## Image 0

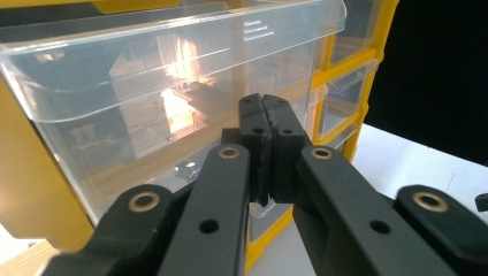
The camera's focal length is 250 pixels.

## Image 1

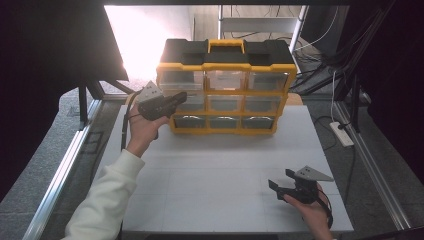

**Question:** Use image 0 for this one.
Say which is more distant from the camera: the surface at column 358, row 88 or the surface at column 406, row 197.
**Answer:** the surface at column 358, row 88

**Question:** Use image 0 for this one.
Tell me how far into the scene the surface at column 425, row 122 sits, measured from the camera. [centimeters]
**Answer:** 84.8 centimetres

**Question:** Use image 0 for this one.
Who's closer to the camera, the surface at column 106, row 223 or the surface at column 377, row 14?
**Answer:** the surface at column 106, row 223

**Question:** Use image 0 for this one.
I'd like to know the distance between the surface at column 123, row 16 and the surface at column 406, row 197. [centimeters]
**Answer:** 12.4 centimetres

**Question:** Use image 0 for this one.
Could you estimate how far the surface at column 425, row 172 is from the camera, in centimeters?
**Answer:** 44.3 centimetres

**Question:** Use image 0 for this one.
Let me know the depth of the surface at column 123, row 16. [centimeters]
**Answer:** 10.8 centimetres

